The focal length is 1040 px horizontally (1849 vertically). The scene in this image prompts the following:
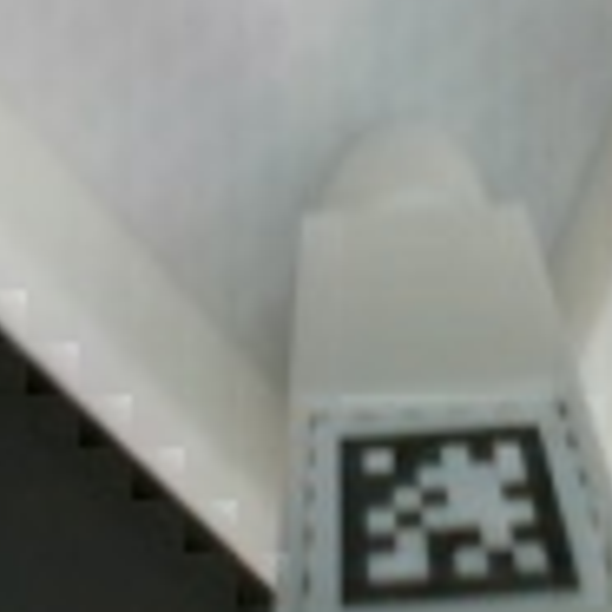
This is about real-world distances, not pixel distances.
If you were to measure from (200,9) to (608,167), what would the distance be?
0.211 feet

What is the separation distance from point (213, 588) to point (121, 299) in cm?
4.4

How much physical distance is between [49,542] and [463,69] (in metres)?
0.085

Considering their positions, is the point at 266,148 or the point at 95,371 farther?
the point at 266,148

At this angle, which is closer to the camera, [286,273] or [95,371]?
[95,371]

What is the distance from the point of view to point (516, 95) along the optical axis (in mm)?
163

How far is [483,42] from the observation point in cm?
16.2

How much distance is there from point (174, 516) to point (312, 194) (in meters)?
0.042

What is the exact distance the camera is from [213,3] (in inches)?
6.40

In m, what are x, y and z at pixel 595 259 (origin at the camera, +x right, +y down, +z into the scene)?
(0.043, -0.004, 0.152)

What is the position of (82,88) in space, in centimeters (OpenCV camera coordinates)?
(-3.4, -1.9, 16.5)

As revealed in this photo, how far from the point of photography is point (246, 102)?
0.542 feet

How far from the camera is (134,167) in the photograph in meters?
0.167

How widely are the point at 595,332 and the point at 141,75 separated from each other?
73 millimetres

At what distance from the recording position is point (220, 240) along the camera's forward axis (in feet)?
0.554

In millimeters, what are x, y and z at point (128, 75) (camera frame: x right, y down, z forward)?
(-27, -20, 165)

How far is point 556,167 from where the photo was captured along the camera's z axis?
165 mm

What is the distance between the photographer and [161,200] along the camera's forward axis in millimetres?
168

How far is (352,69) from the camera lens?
0.537ft

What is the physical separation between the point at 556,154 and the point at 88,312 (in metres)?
0.074
